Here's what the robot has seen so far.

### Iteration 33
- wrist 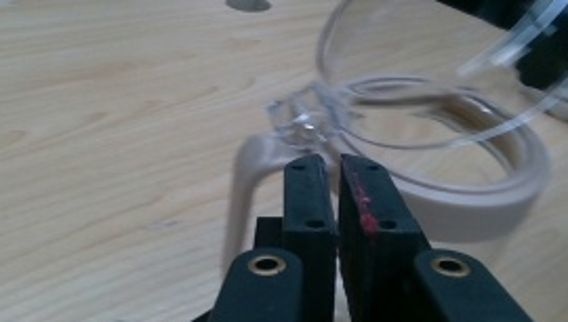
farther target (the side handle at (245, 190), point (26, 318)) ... point (26, 318)

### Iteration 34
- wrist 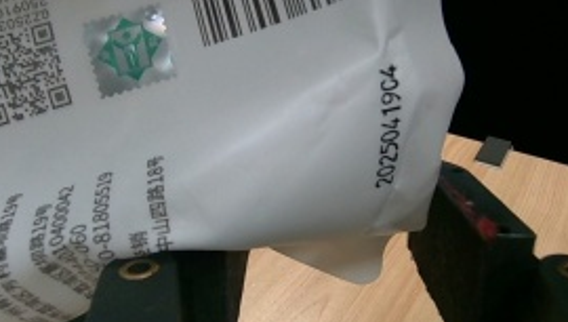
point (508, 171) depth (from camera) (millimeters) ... 353
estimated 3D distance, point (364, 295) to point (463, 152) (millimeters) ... 181
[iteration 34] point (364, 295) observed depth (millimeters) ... 252
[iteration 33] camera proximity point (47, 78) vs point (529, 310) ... point (529, 310)
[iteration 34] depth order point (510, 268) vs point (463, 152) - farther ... point (463, 152)
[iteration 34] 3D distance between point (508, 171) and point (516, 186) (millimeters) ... 19
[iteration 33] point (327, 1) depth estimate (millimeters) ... 541
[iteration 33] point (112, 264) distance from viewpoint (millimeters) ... 210
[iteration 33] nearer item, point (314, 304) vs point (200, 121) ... point (314, 304)
